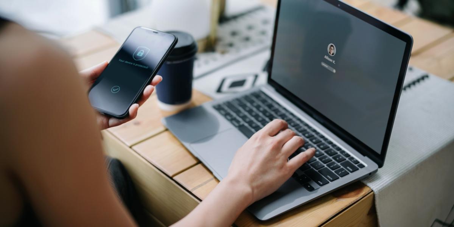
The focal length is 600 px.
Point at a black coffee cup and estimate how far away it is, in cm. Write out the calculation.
Pixel: (177, 74)
Endpoints: (170, 110), (186, 33)
Size in the image = √((186 - 170)² + (110 - 33)²) = 79 px
Physical size ≈ 12.3 cm
Distance from the camera = focal length · physical size / size in the image = 600 · 12.3 / 79 = 93.4 cm
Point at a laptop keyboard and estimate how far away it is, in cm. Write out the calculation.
Pixel: (271, 109)
Endpoints: (229, 100), (347, 174)
Size in the image = √((347 - 229)² + (174 - 100)²) = 139 px
Physical size ≈ 20.8 cm
Distance from the camera = focal length · physical size / size in the image = 600 · 20.8 / 139 = 89.8 cm
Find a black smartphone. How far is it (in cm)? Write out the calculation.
Pixel: (131, 71)
Endpoints: (100, 111), (161, 32)
Size in the image = √((161 - 100)² + (111 - 32)²) = 100 px
Physical size ≈ 14.7 cm
Distance from the camera = focal length · physical size / size in the image = 600 · 14.7 / 100 = 88.2 cm
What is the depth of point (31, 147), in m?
0.619
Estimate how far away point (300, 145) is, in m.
0.842
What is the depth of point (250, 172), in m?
0.786
